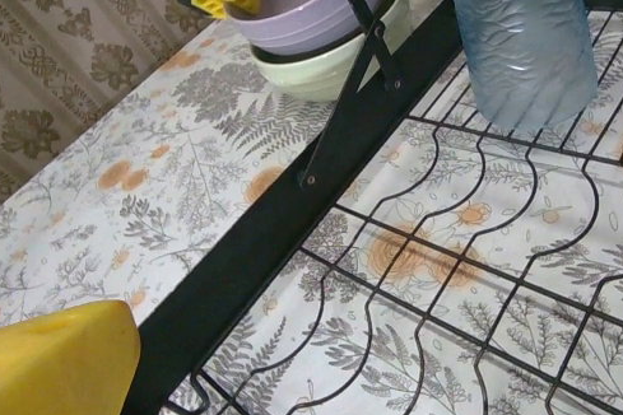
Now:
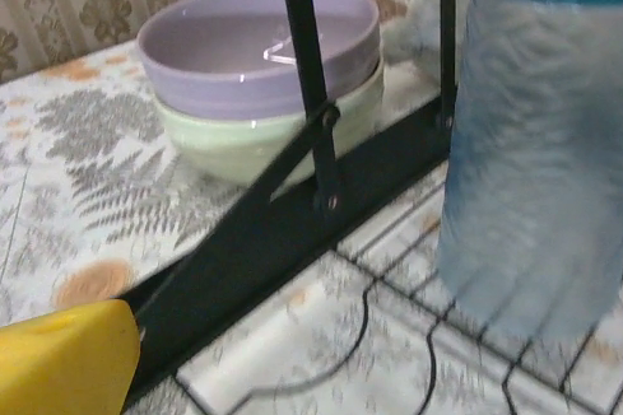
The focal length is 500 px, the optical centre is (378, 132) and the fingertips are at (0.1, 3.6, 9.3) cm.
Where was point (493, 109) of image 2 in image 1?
out of view
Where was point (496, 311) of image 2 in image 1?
[517, 121]
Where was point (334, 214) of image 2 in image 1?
[401, 93]
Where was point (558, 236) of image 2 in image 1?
[536, 60]
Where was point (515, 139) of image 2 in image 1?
[489, 9]
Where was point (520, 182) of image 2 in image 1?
[501, 33]
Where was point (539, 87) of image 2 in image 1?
out of view
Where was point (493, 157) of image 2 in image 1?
[481, 23]
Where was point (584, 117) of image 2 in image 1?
out of view
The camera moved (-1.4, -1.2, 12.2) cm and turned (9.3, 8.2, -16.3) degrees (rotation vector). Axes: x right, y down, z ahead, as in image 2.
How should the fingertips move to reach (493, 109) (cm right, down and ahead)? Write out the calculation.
Same point in image 1: out of view, so can't triangulate
Depth ≈ 17.1 cm
Right of the camera = (x - centre x) * depth / focal length = (493 - 378) * 17.1 / 500 = 3.9 cm
Down from the camera = (y - centre y) * depth / focal length = (109 - 132) * 17.1 / 500 = -0.8 cm
From the fingertips = (right, down, depth) - fingertips = (3.9, -0.8, 17.1) - (0.1, 3.6, 9.3) = (3.8, -4.4, 7.8) cm
If I closed now, would that point be between the fingertips? no
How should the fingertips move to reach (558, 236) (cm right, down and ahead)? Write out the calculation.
Same point in image 1: (536, 60)
Lens distortion: small
Corrected for the turn = (536, 60) rotated by (-9.3, -8.2, 16.3) degrees = (462, 177)
Shift in x = 462 - 558 = -96 px
Pixels from centre = 462 - 378 = 84 px
Depth = (focal length * move right - pixels from centre * move ahead) / shift = (500 * (-1.4) - 84 * 12.2) / (-96) = (-700 - 1024.8) / (-96) = -1724.8 / (-96) = 18.0 cm
Right of the camera = (x - centre x) * depth / focal length = (558 - 378) * 18.0 / 500 = 6.5 cm
Down from the camera = (y - centre y) * depth / focal length = (236 - 132) * 18.0 / 500 = 3.7 cm
From the fingertips = (right, down, depth) - fingertips = (6.5, 3.7, 18.0) - (0.1, 3.6, 9.3) = (6.4, 0.1, 8.7) cm
If I closed now, would that point be between the fingertips? no
